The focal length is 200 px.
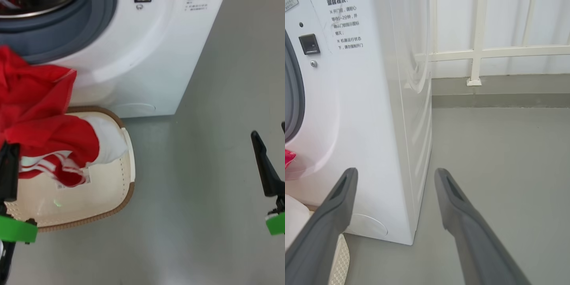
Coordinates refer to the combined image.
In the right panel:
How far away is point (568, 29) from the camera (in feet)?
3.274

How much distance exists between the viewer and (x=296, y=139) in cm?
31.3

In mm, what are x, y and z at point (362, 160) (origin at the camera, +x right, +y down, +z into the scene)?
(-104, 29, 297)

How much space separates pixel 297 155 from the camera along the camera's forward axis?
336 millimetres

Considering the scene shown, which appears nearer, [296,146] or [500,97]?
[296,146]

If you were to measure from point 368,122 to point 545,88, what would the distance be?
1.027 m

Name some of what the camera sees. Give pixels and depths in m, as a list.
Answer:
- cream railing (532, 51): 1.021 m

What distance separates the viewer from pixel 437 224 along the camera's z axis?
0.521m

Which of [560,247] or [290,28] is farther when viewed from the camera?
[560,247]

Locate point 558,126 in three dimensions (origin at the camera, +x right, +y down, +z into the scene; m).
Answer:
(0.524, -0.062, 0.900)

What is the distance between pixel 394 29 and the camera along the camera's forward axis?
237 millimetres

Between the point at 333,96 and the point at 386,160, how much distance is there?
0.118m

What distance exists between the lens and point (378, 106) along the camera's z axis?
23.7 centimetres

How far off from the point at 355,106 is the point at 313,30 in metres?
0.097

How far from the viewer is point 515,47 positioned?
3.387ft

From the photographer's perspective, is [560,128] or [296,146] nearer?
[296,146]

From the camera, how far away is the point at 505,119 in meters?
0.969

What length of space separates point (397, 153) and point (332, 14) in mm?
180
